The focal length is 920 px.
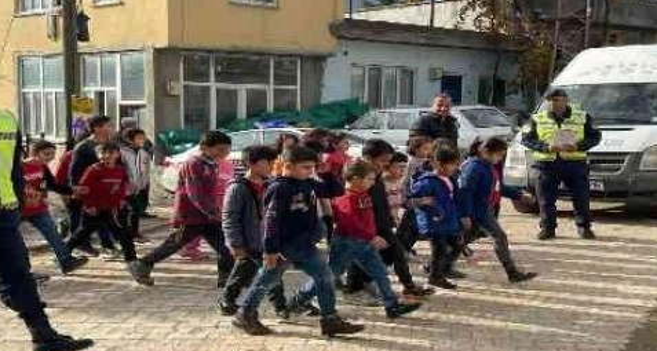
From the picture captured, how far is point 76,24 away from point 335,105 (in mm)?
9249

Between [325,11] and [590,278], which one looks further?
[325,11]

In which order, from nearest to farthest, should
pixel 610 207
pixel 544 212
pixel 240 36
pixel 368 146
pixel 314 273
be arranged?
pixel 314 273 < pixel 368 146 < pixel 544 212 < pixel 610 207 < pixel 240 36

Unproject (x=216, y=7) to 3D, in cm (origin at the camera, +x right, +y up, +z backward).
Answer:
(-247, 373, -2067)

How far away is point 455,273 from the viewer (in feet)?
26.7

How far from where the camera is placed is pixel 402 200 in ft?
26.8

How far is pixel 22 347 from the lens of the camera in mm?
5902

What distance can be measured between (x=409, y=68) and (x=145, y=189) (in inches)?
568

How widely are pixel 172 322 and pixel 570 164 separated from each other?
5308 mm

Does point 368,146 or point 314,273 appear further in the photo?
point 368,146

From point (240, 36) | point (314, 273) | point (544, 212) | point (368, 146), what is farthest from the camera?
point (240, 36)

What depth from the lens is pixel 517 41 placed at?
26569mm

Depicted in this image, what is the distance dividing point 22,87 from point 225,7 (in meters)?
7.31

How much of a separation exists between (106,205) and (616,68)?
283 inches

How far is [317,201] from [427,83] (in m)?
19.4

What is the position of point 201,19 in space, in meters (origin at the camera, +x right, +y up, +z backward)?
(-2.78, 3.42, -20.46)

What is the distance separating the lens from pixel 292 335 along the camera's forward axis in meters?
6.20

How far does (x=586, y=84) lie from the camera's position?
485 inches

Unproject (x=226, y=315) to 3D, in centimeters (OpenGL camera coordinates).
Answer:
(-74, -102, -670)

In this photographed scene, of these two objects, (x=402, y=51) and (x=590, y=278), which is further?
(x=402, y=51)

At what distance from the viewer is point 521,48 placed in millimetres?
26514

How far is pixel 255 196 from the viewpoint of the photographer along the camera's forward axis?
6.55m

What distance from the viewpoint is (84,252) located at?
9.44m
